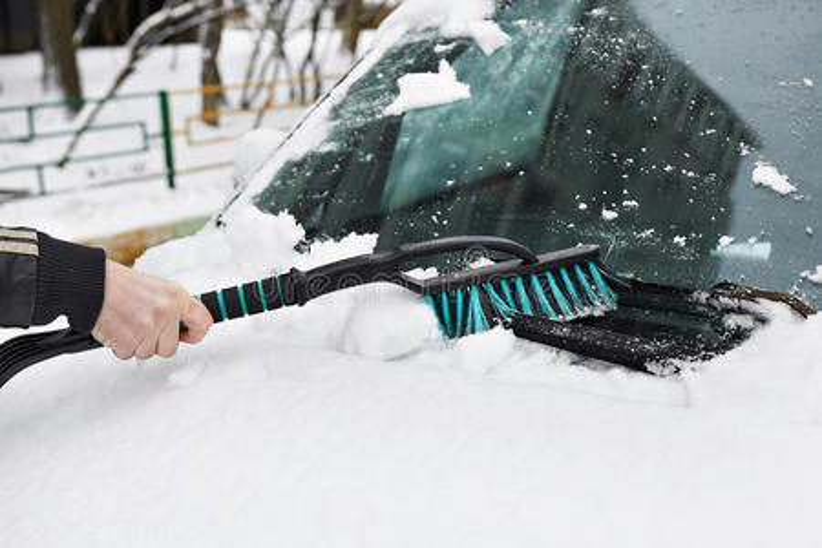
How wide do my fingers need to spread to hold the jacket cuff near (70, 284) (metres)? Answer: 0.08 m
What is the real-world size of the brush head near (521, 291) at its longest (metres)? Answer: 0.20 m
